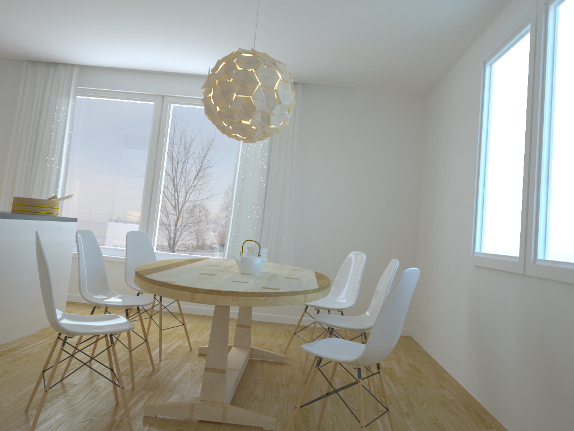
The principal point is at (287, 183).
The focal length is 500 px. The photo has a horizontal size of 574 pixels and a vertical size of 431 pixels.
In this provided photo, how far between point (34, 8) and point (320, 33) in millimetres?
2461

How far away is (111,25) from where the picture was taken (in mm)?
4481

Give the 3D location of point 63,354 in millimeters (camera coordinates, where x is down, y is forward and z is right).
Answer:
(1202, 3496, -1578)

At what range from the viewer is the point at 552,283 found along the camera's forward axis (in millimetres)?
2499

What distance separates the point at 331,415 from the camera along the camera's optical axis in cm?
282

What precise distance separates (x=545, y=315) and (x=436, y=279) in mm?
2081

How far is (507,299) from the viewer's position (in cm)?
302

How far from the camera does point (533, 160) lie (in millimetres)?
2730

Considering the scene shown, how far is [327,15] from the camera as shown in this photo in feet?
12.7

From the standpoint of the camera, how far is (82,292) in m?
3.02

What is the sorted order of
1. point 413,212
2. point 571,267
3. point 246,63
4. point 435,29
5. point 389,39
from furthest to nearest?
point 413,212, point 389,39, point 435,29, point 246,63, point 571,267

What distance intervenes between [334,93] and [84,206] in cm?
319

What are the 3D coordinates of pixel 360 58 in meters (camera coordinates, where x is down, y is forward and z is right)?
(-1.19, 4.72, 0.70)

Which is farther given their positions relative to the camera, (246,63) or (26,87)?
(26,87)

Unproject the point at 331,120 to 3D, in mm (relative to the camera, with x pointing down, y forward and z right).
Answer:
(-732, 5696, 512)

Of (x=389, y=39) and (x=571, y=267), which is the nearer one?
(x=571, y=267)

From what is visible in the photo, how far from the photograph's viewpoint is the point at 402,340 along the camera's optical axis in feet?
17.0

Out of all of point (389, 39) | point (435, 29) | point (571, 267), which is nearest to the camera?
point (571, 267)

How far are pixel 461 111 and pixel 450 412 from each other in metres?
2.45

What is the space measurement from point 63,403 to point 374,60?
12.3 feet

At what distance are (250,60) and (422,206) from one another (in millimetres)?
3004

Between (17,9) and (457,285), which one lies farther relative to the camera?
(17,9)

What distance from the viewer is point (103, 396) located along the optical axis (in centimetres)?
278
